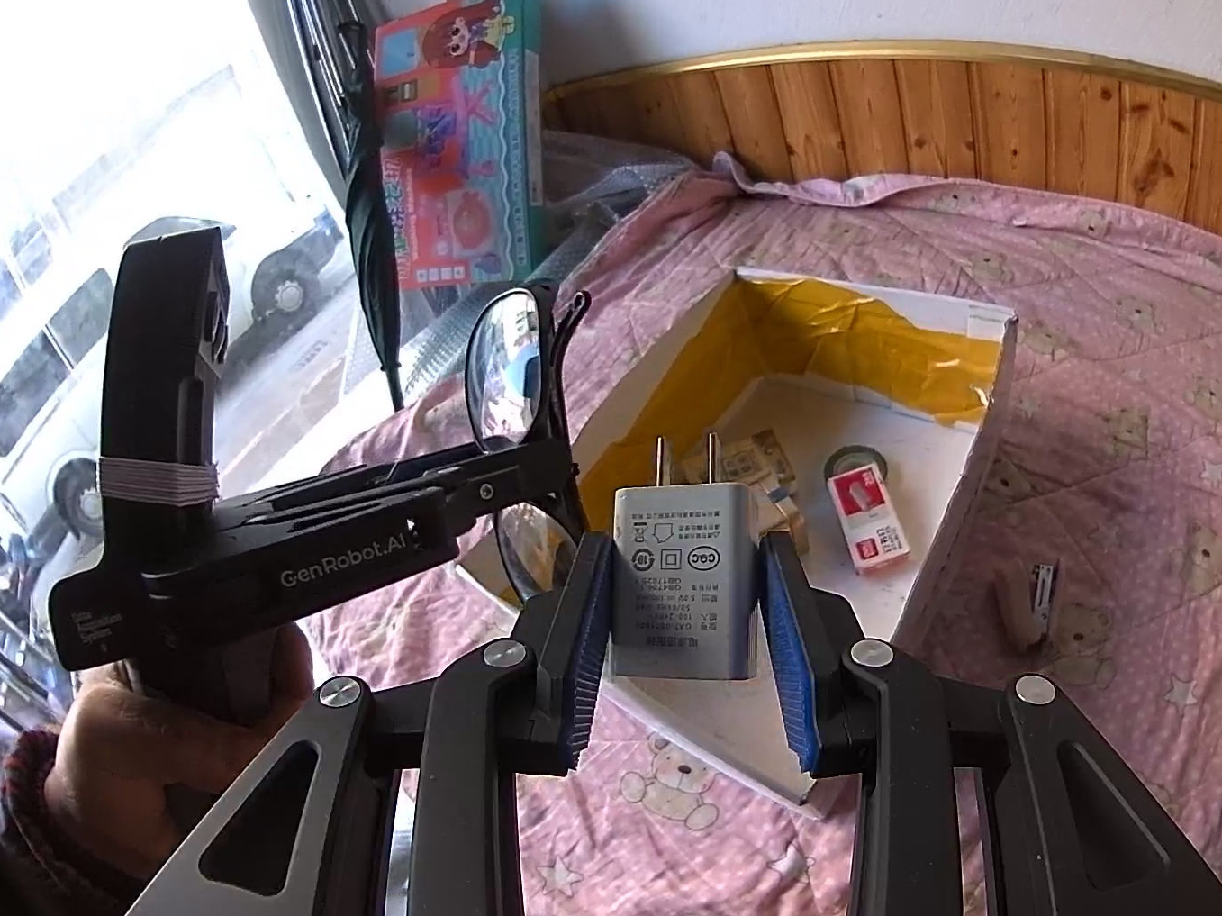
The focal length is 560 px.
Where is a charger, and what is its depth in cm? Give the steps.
Pixel: (683, 583)
Endpoints: (618, 554), (753, 557)
Size in pixels = sqrt((753 - 618)^2 + (557 - 554)^2) = 135 px
Physical size ≈ 2.9 cm
Distance from the camera = focal length * physical size / size in pixels = 560 * 2.9 / 135 = 12.0 cm
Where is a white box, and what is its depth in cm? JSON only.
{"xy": [930, 464], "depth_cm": 38.8}
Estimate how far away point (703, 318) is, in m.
0.42
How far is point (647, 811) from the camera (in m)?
0.26
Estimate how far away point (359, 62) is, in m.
0.73
